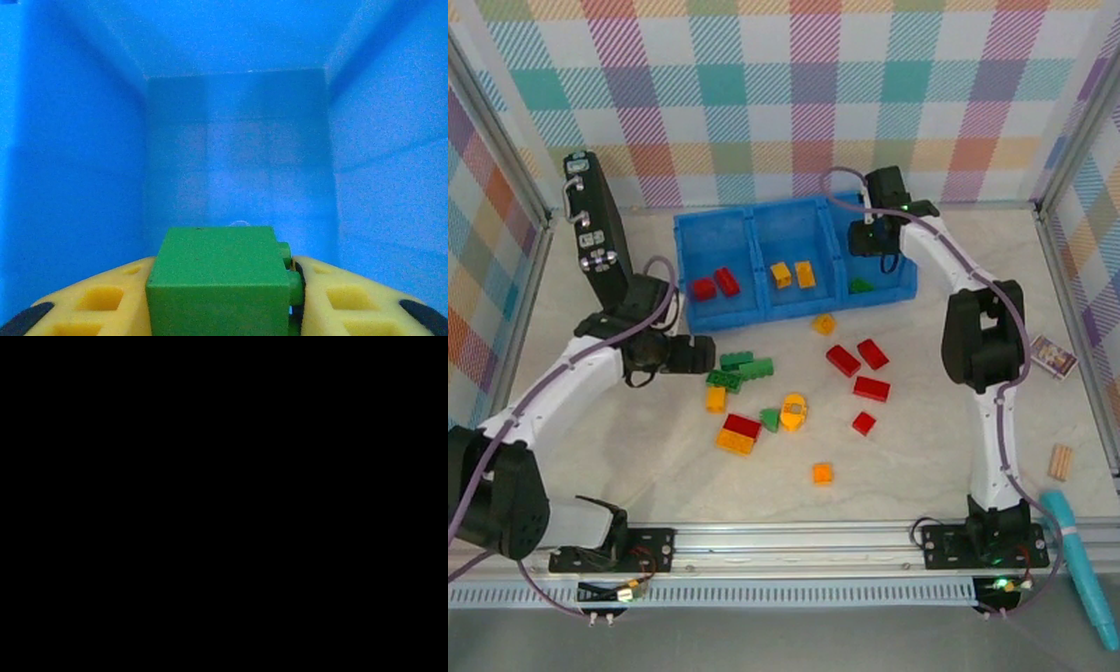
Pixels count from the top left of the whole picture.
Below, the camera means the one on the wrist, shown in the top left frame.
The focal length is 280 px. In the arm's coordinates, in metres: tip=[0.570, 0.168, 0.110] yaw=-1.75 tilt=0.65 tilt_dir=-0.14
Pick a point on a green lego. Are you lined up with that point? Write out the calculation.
Green lego: pixel (220, 281)
Going straight down, the gripper lands at: (225, 272)
Gap right in the image ~ 0.000 m
Gap up in the image ~ 0.002 m
Image right, in the arm's axes = (cos(yaw), sin(yaw)) = (cos(-1.75), sin(-1.75)) = (-0.178, -0.984)
Image up, in the arm's axes = (-sin(yaw), cos(yaw)) = (0.984, -0.178)
Move = gap right * image right + gap up * image up = 0.000 * (-0.178, -0.984) + 0.002 * (0.984, -0.178) = (0.002, 0.000) m
Goal = tip + move = (0.570, 0.168) + (0.002, 0.000) = (0.572, 0.168) m
Distance to move = sqrt(0.002**2 + 0.000**2) = 0.002 m
Lined up (within 0.02 m)? 0.002 < 0.02, so yes
